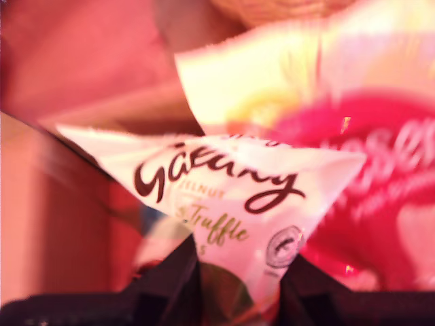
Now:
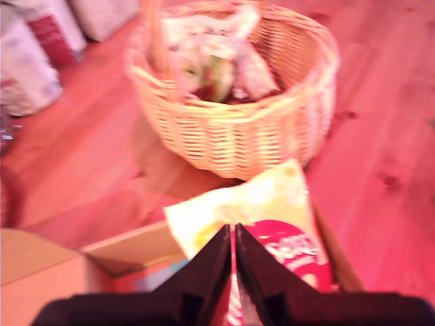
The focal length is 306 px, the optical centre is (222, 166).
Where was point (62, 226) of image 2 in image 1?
[53, 108]
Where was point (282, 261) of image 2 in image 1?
[400, 167]
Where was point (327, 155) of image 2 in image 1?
out of view
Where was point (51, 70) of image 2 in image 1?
out of view
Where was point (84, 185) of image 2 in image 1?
[85, 55]
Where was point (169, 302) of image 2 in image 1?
on the gripper
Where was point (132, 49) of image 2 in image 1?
out of view
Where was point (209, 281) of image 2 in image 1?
on the gripper
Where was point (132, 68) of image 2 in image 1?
out of view
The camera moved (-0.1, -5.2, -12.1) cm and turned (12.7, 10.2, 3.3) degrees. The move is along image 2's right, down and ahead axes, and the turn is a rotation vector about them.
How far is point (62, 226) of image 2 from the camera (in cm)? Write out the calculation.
In image 1: (53, 108)
Lens distortion: small
Corrected for the turn = (53, 108) rotated by (-12.7, -10.2, -3.3) degrees = (-25, 186)
Shift in x = -25 − 62 = -87 px
Pixels from centre = -25 − 222 = -247 px
Depth = (focal length × move right − pixels from centre × move ahead) ÷ shift = (306 × (-0.1) − (-247) × (-12.1)) ÷ (-87) = (-30.6 − 2988.7) ÷ (-87) = -3019.3 ÷ (-87) = 34.7 cm
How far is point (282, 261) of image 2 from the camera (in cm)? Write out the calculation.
In image 1: (400, 167)
Lens distortion: small
Corrected for the turn = (400, 167) rotated by (-12.7, -10.2, -3.3) degrees = (338, 225)
Shift in x = 338 − 282 = 56 px
Pixels from centre = 338 − 222 = 116 px
Depth = (focal length × move right − pixels from centre × move ahead) ÷ shift = (306 × (-0.1) − 116 × (-12.1)) ÷ 56 = (-30.6 − (-1403.6)) ÷ 56 = 1373 ÷ 56 = 24.5 cm
